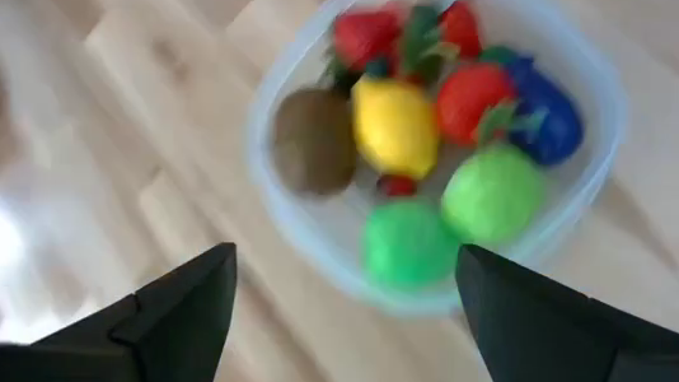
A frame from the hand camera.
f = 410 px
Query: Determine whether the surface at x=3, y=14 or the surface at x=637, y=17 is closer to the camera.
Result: the surface at x=637, y=17
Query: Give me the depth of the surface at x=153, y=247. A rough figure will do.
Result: 296 mm
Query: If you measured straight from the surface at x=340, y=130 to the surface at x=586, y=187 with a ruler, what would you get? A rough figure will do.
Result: 130 mm
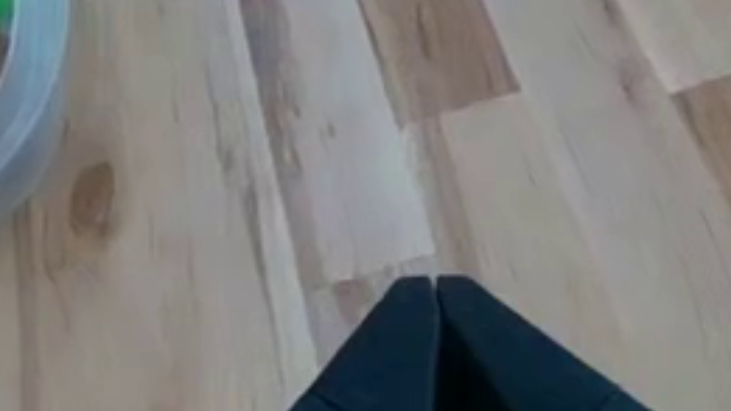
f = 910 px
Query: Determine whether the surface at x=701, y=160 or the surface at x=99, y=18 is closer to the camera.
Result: the surface at x=701, y=160
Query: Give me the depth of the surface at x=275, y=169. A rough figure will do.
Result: 314 mm
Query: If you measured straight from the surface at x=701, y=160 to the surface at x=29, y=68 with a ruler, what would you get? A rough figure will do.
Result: 217 mm
